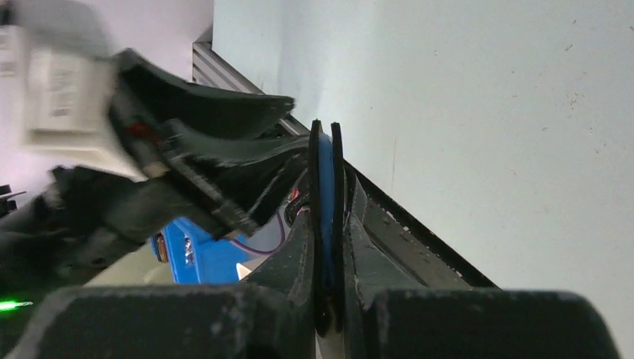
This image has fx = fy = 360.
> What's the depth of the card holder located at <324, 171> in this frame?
around 0.132 metres
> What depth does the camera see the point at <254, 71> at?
around 0.579 metres
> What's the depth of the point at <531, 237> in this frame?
around 0.316 metres
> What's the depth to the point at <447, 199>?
around 0.372 metres
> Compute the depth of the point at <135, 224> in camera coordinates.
around 0.212 metres
